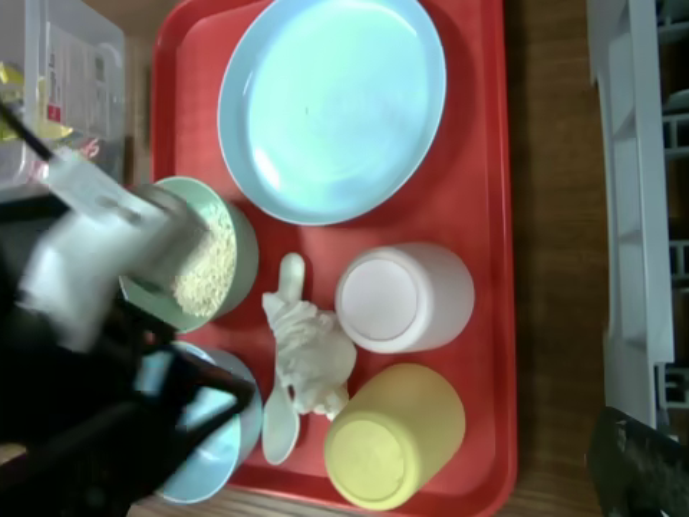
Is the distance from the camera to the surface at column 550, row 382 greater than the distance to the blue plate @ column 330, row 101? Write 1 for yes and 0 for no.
0
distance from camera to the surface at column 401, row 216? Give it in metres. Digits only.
0.333
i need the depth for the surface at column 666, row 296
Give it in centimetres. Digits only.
18.3
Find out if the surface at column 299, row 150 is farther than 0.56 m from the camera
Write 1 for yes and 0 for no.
0
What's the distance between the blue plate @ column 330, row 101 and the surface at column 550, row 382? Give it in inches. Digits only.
10.0
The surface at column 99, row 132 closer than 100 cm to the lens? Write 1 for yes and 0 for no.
1
